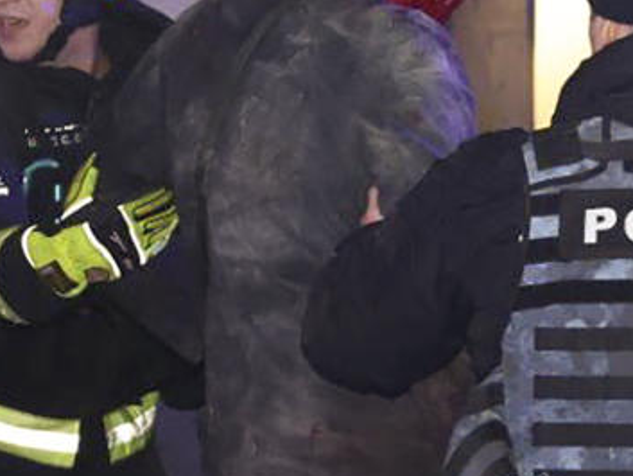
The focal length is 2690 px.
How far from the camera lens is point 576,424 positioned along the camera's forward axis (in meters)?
3.47

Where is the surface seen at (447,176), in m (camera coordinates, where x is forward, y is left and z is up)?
(3.63, -0.18, 0.08)

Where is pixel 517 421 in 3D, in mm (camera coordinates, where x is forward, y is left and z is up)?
(3522, -263, -240)

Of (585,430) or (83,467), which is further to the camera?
(83,467)

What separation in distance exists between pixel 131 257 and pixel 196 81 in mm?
304

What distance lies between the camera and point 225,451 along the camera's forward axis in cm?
436

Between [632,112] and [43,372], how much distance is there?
58.5 inches

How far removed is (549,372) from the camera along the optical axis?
11.4 ft

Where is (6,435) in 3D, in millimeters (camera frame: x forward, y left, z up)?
(4697, 534, -341)

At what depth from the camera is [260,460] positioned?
428cm

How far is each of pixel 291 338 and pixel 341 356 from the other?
1.69 feet

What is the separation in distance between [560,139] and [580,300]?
225 millimetres

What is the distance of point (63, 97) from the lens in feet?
16.0

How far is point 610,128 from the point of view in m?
3.55

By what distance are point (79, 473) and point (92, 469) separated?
23 mm

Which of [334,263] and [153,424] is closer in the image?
[334,263]

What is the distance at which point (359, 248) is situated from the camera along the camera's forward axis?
3.74m

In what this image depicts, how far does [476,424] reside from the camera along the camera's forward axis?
11.8 ft

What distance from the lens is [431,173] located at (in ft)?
12.0

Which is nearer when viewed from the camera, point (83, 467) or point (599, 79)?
point (599, 79)

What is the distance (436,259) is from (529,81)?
809 cm
